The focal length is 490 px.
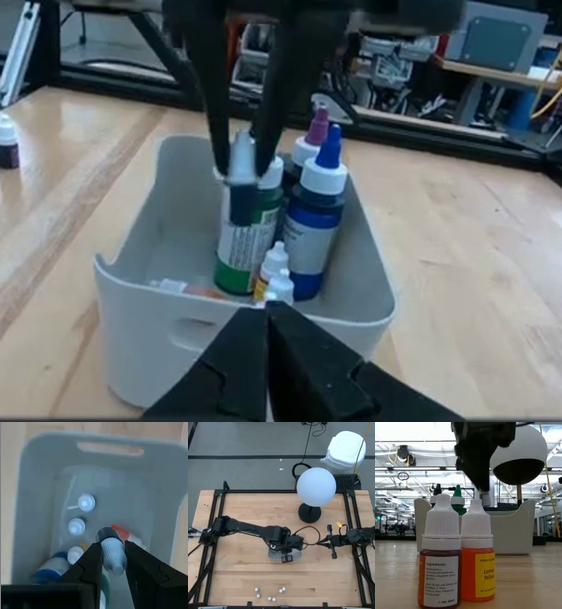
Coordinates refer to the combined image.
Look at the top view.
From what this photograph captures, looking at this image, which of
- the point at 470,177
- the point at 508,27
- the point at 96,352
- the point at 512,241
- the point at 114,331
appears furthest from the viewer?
the point at 508,27

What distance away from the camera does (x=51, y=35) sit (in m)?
0.634

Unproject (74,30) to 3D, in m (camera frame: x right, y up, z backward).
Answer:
(-1.376, 1.197, -3.146)

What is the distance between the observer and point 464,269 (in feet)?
1.444

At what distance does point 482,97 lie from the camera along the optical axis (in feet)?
7.676

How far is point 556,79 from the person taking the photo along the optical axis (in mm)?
2068

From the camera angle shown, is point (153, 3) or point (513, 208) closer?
point (153, 3)

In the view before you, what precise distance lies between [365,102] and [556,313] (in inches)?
71.59

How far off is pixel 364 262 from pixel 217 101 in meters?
0.120

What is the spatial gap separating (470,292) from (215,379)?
14.88 inches

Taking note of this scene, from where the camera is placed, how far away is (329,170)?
1.006 ft

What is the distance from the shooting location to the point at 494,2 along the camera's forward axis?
6.727ft

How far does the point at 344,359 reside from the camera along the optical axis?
7.7 cm

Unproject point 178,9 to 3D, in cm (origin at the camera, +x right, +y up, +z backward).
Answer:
(-4.5, 8.7, -21.1)

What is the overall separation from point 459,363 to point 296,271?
0.389 feet

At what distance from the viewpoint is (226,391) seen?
2.54 inches

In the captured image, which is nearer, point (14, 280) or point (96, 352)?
point (96, 352)

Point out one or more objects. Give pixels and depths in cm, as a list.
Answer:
- food coloring bottle (247,232): 31.0 cm
- bin walls (160,350): 20.7 cm
